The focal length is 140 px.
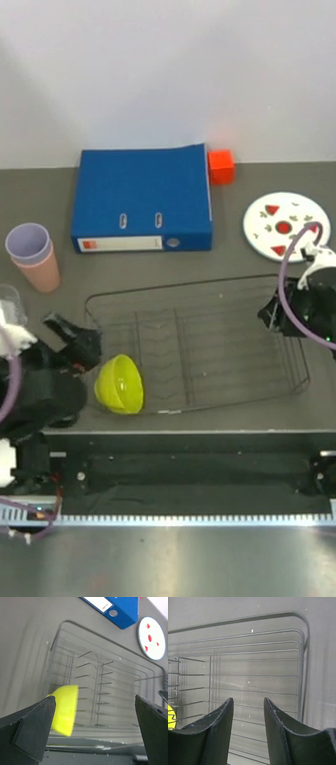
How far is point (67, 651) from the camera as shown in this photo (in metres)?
0.403

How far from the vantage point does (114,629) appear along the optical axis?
51.3cm

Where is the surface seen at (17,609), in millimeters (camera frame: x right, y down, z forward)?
(-162, -175, 344)

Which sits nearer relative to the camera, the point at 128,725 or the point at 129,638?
the point at 128,725

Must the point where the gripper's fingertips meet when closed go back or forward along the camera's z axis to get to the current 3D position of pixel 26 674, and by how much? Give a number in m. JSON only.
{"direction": "forward", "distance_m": 0.191}

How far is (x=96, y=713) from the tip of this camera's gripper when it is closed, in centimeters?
29.8

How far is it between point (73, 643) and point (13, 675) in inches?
7.38

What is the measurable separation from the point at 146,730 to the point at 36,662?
0.311 meters

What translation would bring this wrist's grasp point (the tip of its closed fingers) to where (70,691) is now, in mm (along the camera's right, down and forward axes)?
(-38, 1, 121)

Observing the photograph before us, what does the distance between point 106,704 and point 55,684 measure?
187mm

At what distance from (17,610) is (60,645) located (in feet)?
0.426

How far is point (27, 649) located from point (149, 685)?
50.8cm

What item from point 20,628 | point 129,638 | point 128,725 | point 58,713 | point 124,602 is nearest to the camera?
point 58,713

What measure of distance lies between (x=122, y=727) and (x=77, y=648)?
0.319m

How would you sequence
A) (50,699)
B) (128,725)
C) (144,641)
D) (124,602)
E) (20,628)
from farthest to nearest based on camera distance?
(144,641) > (128,725) > (124,602) > (20,628) > (50,699)

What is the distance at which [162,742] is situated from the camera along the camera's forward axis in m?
0.085

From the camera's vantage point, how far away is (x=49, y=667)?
371 mm

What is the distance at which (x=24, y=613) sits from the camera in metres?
0.351

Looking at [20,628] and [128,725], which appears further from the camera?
[128,725]

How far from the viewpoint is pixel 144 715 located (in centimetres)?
11.6

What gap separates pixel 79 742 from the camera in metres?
0.394

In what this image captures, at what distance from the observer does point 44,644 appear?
1.215 feet

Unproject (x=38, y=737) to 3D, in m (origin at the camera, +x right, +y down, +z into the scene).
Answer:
(-0.035, 0.044, 0.108)

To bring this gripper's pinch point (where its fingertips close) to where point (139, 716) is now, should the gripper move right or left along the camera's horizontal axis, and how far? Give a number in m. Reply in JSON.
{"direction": "right", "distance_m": 0.042}

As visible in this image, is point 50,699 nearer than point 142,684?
Yes

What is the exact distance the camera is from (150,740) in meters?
0.104

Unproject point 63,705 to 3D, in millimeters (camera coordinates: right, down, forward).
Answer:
(-38, 45, 254)
